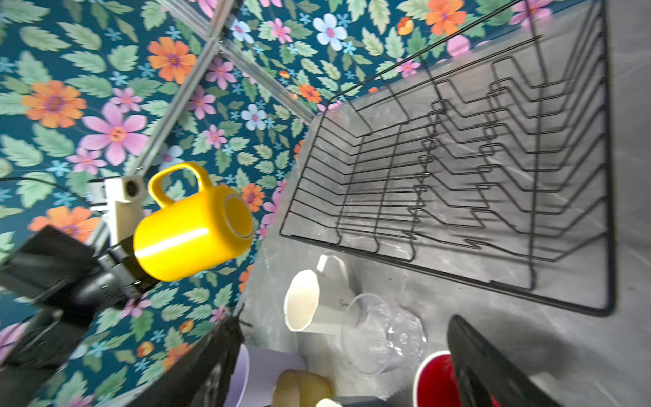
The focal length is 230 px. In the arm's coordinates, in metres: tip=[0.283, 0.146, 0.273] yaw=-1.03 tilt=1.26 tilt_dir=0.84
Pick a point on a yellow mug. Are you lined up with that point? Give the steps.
Yellow mug: pixel (197, 233)
Spot straight below the gripper: (503, 364)
Error right in the image ≈ -0.169 m
Error up in the image ≈ 0.098 m
Image right, in the arm's axes = (cos(yaw), sin(yaw)) = (cos(-1.03), sin(-1.03)) = (0.515, -0.857)
Image up, in the arm's axes = (-sin(yaw), cos(yaw)) = (0.857, 0.515)
Move = error right * image right + error up * image up = -0.169 * (0.515, -0.857) + 0.098 * (0.857, 0.515) = (-0.003, 0.195) m
Target = tip + move = (0.283, 0.146) + (-0.003, 0.195) = (0.280, 0.341) m
Distance to move = sqrt((-0.003)^2 + 0.195^2) = 0.195 m
Lined up (within 0.02 m)? 0.195 >= 0.02, so no
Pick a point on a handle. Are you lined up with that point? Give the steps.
Handle: pixel (157, 192)
Spot straight below the gripper: (503, 364)
Error right in the image ≈ -0.216 m
Error up in the image ≈ 0.148 m
Image right, in the arm's axes = (cos(yaw), sin(yaw)) = (cos(-1.03), sin(-1.03)) = (0.515, -0.857)
Image up, in the arm's axes = (-sin(yaw), cos(yaw)) = (0.857, 0.515)
Move = error right * image right + error up * image up = -0.216 * (0.515, -0.857) + 0.148 * (0.857, 0.515) = (0.016, 0.261) m
Target = tip + move = (0.283, 0.146) + (0.016, 0.261) = (0.299, 0.407) m
Distance to move = sqrt(0.016^2 + 0.261^2) = 0.261 m
Lined up (within 0.02 m)? 0.261 >= 0.02, so no
